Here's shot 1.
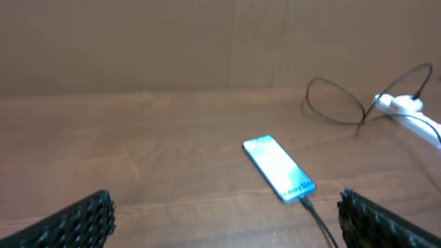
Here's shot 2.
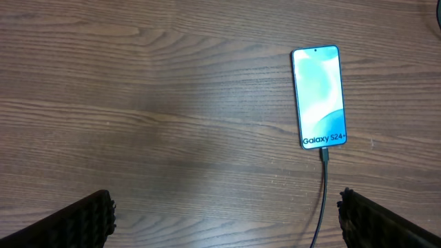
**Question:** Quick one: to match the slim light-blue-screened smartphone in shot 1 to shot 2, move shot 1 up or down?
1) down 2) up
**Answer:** 2

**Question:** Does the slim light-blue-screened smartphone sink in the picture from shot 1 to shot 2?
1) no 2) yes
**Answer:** 1

